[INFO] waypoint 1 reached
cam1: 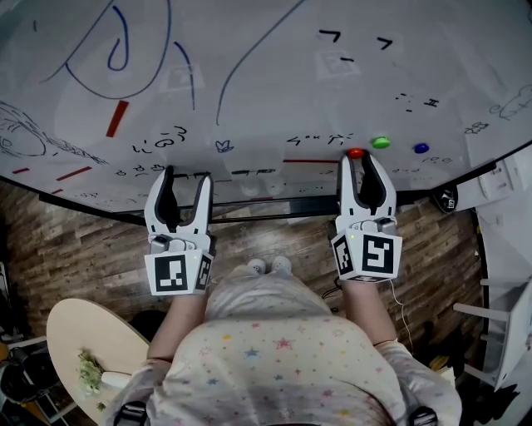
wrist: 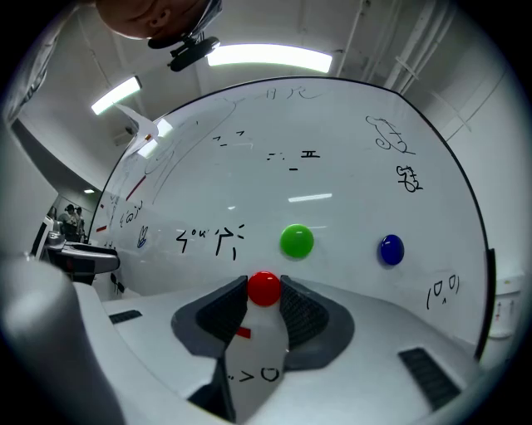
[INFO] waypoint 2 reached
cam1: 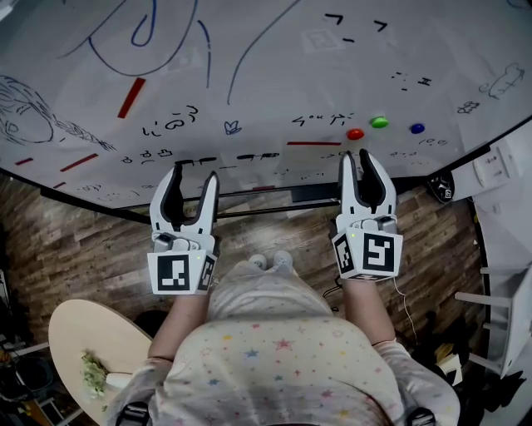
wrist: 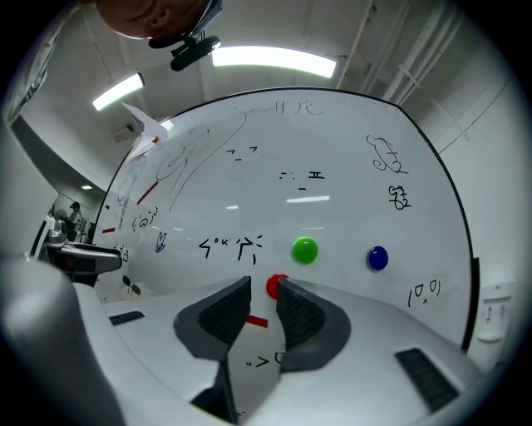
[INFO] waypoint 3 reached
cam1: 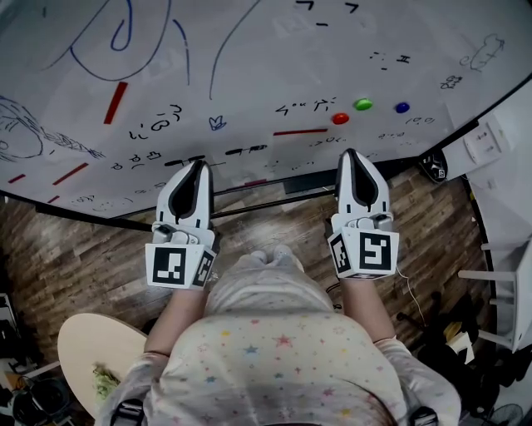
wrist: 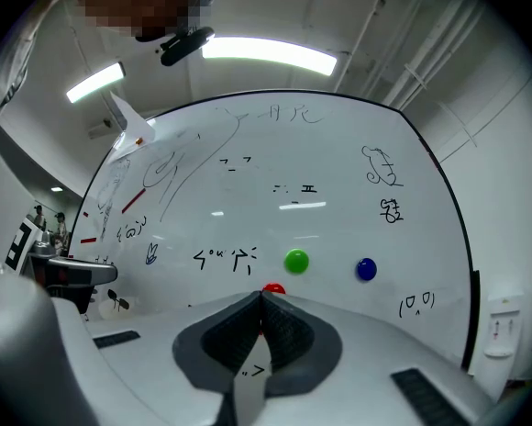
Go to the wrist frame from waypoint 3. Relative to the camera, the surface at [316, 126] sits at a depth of 27 cm.
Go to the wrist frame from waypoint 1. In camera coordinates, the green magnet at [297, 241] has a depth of 11 cm.
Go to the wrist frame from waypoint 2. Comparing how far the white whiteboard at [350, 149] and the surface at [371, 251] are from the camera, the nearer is the surface at [371, 251].
